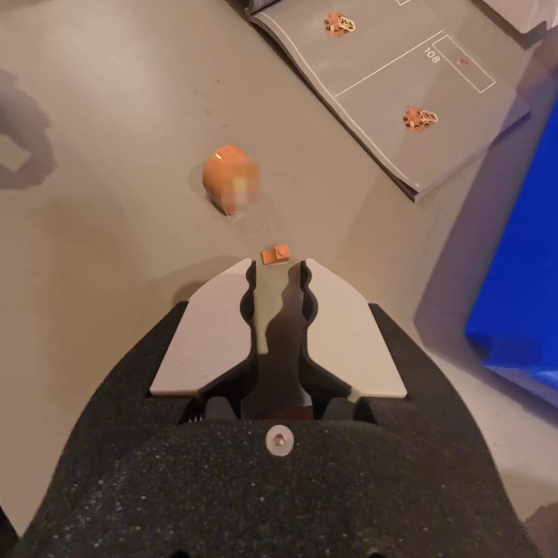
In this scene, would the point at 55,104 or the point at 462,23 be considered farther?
the point at 462,23

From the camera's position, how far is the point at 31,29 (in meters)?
0.173

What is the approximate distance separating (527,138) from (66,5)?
36.4 cm

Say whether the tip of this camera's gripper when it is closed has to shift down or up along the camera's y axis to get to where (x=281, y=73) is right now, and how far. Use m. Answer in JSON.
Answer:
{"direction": "up", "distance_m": 0.146}

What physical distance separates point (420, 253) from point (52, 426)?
0.238 meters

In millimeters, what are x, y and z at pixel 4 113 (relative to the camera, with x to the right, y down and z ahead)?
(-187, -113, 160)

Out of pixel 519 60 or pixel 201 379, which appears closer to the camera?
pixel 201 379

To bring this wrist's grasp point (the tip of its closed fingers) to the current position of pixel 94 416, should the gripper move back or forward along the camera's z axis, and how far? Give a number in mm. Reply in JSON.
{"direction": "back", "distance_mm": 87}

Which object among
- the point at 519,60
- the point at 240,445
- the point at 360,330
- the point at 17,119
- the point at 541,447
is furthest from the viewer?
the point at 519,60

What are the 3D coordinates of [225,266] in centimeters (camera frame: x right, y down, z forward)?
(-3.4, -0.8, 14.8)

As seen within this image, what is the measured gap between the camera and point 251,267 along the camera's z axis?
11.9 centimetres

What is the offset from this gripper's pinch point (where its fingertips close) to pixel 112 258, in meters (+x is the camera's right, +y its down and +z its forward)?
(-0.103, -0.003, 0.002)

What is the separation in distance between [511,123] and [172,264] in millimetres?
265

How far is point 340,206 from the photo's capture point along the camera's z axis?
0.159 meters

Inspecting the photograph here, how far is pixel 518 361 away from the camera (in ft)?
0.332

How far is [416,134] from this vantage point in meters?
0.170

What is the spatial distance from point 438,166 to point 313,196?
0.093 metres

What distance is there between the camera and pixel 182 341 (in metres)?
0.076

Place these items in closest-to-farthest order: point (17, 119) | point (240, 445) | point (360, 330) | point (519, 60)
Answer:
point (240, 445) → point (360, 330) → point (17, 119) → point (519, 60)

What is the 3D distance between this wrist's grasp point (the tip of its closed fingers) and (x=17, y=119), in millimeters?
204

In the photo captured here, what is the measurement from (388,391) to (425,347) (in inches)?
4.01

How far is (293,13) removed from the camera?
0.177 meters

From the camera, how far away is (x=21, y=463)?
123 millimetres

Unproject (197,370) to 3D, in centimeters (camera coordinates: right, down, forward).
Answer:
(-2.4, 2.6, 6.8)

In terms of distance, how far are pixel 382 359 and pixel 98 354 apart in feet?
0.494

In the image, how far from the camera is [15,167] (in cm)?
15.3

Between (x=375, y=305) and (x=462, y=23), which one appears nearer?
(x=375, y=305)
